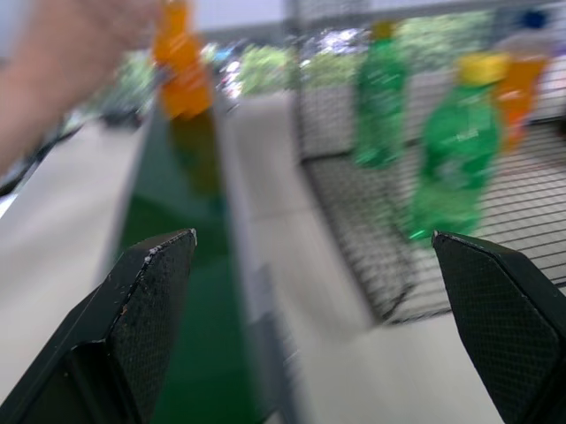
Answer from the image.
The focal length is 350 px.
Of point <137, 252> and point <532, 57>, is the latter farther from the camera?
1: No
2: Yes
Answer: 2
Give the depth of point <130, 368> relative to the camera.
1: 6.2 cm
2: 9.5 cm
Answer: 1
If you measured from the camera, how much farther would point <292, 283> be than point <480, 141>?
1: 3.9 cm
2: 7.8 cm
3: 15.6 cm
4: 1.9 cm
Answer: 1
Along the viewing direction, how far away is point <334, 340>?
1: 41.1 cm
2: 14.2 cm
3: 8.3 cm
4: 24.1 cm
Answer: 4
